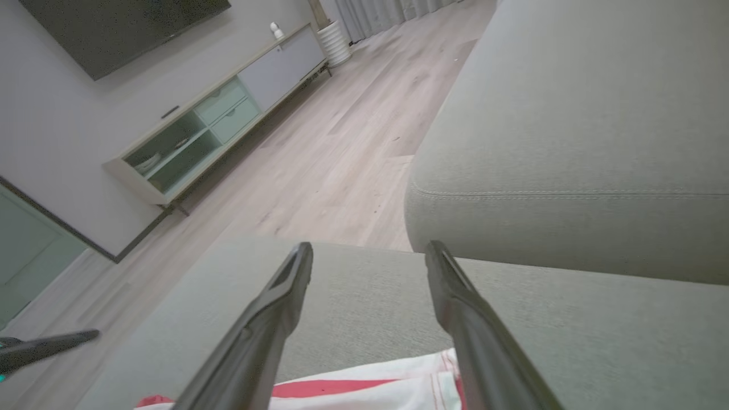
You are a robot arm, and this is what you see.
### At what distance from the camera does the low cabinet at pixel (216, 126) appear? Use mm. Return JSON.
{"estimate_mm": 1979}

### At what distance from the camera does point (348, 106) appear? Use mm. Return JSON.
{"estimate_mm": 1963}

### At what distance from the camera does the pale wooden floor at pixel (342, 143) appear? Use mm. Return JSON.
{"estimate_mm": 1568}

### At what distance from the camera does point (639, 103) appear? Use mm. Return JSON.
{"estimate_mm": 337}

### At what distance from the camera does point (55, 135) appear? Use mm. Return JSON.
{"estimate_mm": 1552}

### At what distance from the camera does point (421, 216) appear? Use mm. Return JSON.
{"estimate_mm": 466}

